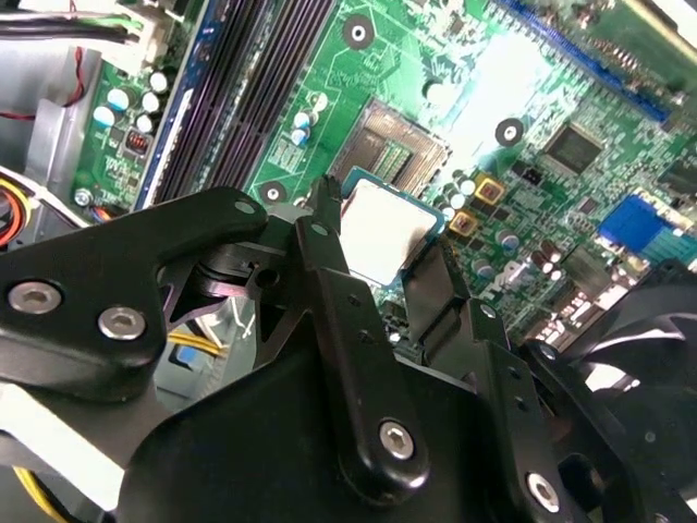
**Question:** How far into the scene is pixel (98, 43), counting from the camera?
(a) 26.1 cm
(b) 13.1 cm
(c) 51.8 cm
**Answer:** b

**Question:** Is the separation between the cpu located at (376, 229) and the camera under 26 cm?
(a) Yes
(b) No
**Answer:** a

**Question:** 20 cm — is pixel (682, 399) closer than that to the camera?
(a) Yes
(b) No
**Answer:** a

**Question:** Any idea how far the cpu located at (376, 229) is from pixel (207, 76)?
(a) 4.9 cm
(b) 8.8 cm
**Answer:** b

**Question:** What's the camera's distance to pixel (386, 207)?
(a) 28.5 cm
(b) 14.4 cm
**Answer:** b

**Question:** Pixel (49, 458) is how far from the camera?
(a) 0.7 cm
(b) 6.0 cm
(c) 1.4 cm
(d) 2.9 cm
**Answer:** b

